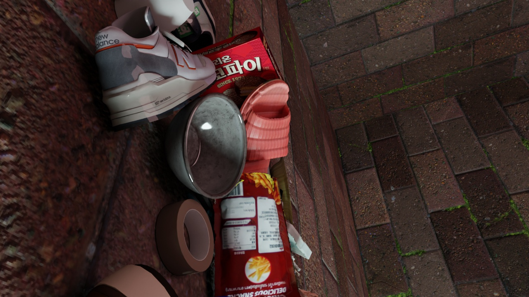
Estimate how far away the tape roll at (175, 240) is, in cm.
49.1
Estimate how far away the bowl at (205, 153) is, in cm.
53.5
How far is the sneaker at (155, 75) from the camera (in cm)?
49.2
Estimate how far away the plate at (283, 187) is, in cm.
92.8
